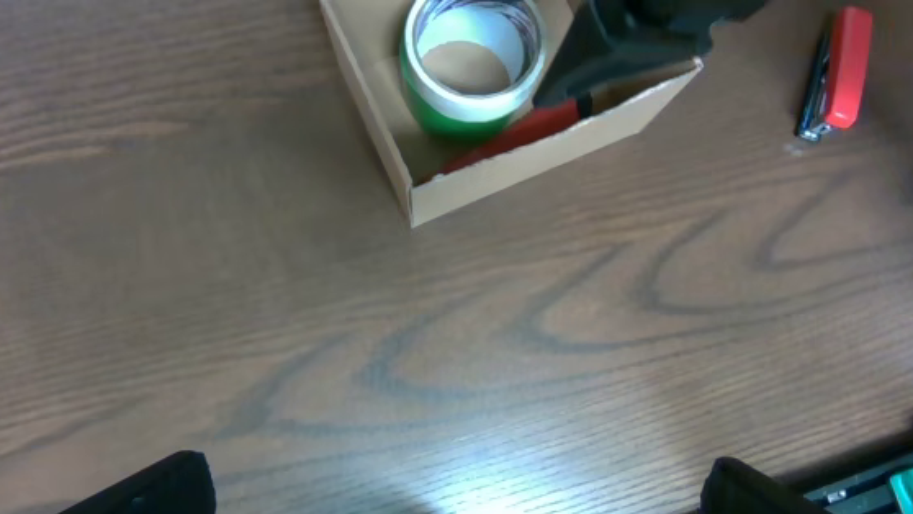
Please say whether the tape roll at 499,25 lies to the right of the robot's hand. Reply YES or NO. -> YES
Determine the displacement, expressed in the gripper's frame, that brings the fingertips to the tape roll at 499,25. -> 3.2cm right / 7.9cm up / 34.0cm forward
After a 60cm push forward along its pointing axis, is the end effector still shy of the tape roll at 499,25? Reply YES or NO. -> NO
